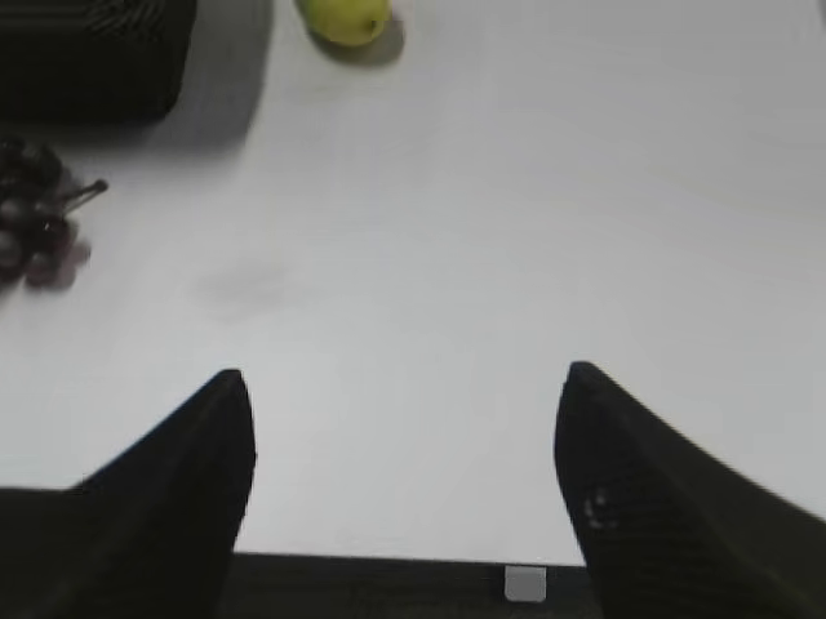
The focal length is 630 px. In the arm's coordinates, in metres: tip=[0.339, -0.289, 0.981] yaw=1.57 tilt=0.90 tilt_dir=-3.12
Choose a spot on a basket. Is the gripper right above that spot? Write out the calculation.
Basket: pixel (89, 57)
Where the gripper would land: (412, 531)
Offset right in the image ≈ -0.166 m
Offset up in the image ≈ 0.228 m
Image right, in the arm's axes = (cos(yaw), sin(yaw)) = (cos(1.57), sin(1.57)) = (0.001, 1.000)
Image up, in the arm's axes = (-sin(yaw), cos(yaw)) = (-1.000, 0.001)
Move = offset right · image right + offset up · image up = -0.166 · (0.001, 1.000) + 0.228 · (-1.000, 0.001) = (-0.228, -0.166) m
Goal = tip + move = (0.339, -0.289) + (-0.228, -0.166) = (0.111, -0.455) m
Distance to move = √((-0.228)² + (-0.166)²) = 0.282 m
Lined up (within 0.02 m)? 0.282 ≥ 0.02, so no
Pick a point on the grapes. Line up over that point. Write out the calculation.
Grapes: pixel (36, 226)
Where the gripper would land: (412, 531)
Offset right in the image ≈ -0.198 m
Offset up in the image ≈ 0.152 m
Image right, in the arm's axes = (cos(yaw), sin(yaw)) = (cos(1.57), sin(1.57)) = (0.001, 1.000)
Image up, in the arm's axes = (-sin(yaw), cos(yaw)) = (-1.000, 0.001)
Move = offset right · image right + offset up · image up = -0.198 · (0.001, 1.000) + 0.152 · (-1.000, 0.001) = (-0.152, -0.198) m
Goal = tip + move = (0.339, -0.289) + (-0.152, -0.198) = (0.187, -0.487) m
Distance to move = √((-0.152)² + (-0.198)²) = 0.250 m
Already lined up (within 0.02 m)? 0.250 ≥ 0.02, so no
